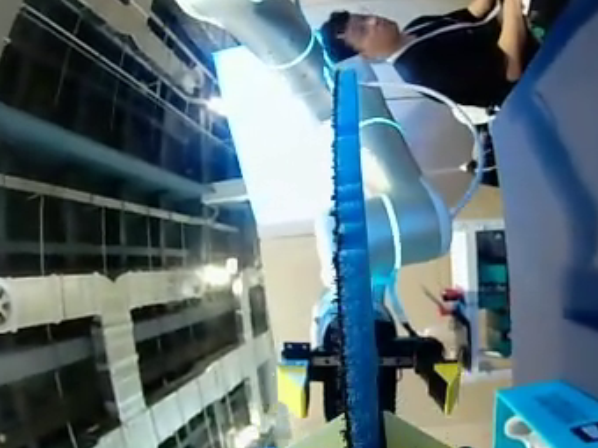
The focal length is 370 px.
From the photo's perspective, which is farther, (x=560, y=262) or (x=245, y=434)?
(x=245, y=434)

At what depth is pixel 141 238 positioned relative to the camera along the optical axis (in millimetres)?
5170

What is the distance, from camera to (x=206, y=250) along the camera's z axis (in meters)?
6.490

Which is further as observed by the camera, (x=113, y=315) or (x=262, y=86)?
(x=113, y=315)

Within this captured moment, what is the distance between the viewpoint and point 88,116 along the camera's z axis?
4.186m

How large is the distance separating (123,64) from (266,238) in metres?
4.182

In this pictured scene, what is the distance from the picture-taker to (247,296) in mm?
6883

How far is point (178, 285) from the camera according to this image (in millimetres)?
5624

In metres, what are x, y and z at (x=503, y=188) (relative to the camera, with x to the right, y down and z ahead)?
(0.535, -0.107, 0.878)

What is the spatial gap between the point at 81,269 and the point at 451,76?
4.574m

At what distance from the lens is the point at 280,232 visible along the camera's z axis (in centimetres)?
243.5

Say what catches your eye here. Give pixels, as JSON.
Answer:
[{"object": "insole", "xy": [350, 371]}]

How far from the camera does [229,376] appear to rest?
603.1 centimetres

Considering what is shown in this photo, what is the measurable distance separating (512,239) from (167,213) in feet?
17.961

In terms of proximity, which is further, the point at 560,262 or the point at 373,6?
the point at 373,6

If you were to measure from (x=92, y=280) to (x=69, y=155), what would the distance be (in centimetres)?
155.8

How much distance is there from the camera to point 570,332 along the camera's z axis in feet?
1.664

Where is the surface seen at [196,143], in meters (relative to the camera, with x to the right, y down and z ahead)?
(-1.816, -1.422, 6.236)
